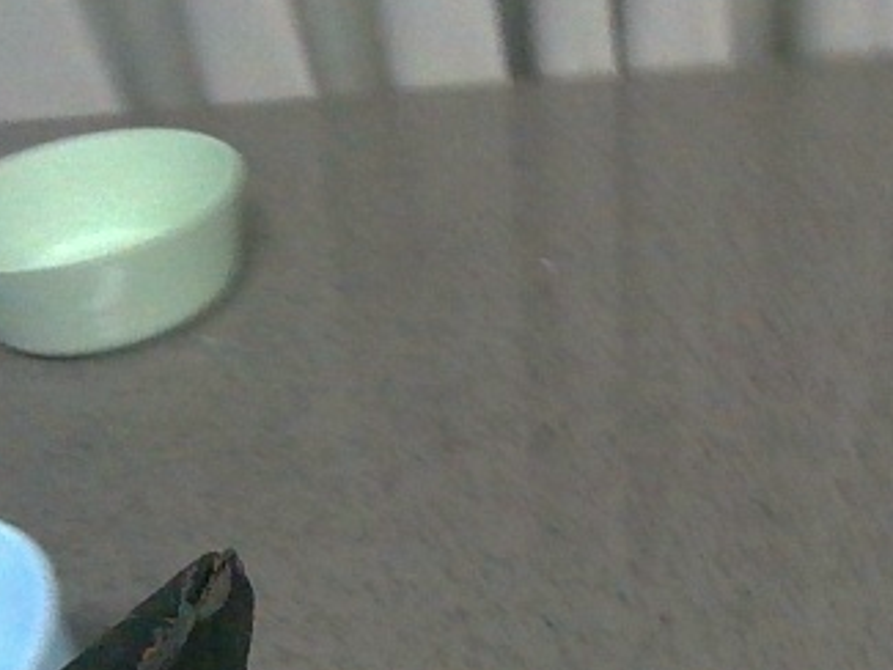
(1) How far to the side of the end effector does the green bowl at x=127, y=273 lie?
Solution: 16 cm left
(2) how much further forward from fingertips to the green bowl
Solution: 26 cm
